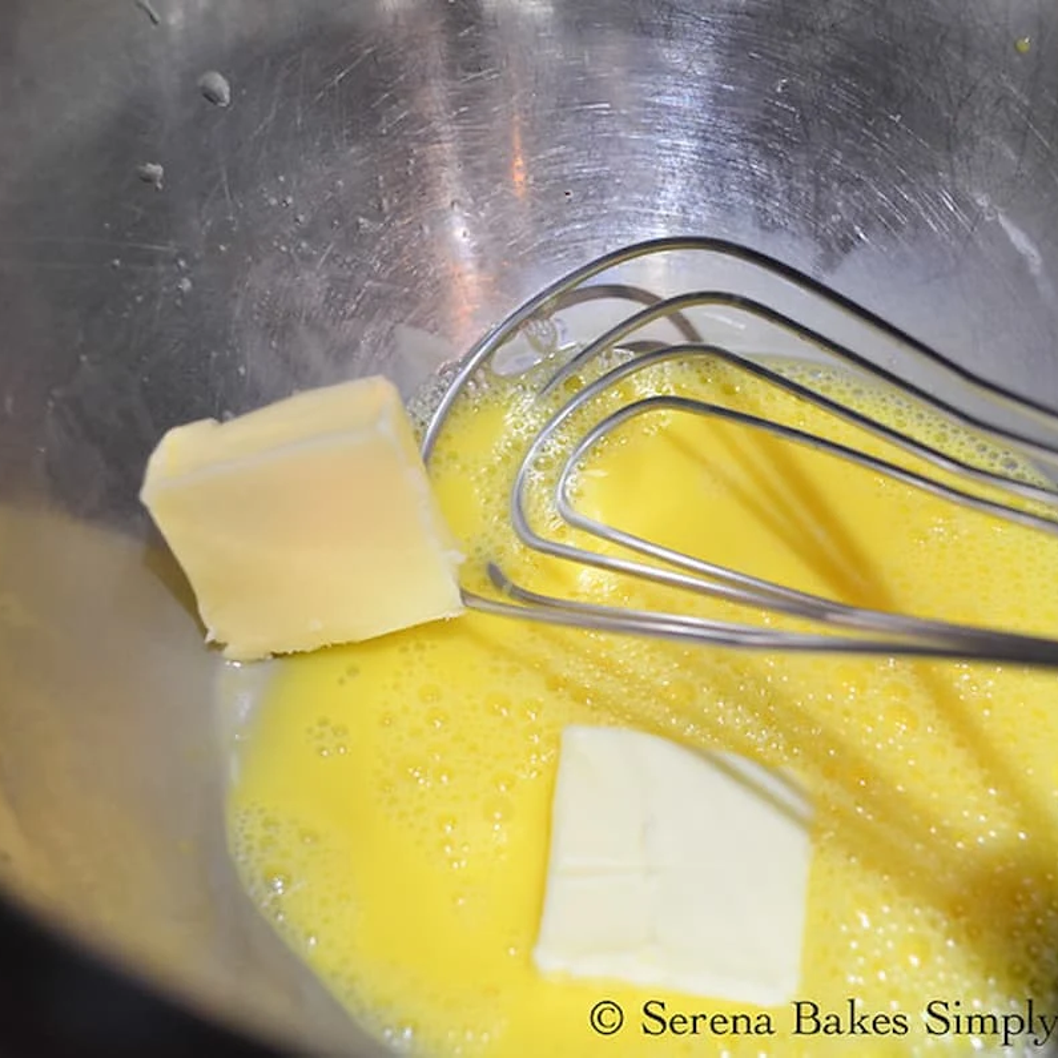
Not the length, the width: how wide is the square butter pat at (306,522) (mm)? Looks like 41mm.
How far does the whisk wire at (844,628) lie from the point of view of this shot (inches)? About 8.8in from the camera.
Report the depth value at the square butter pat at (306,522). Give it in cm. 22.1cm.
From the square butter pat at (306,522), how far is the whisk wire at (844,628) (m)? approx 0.070m
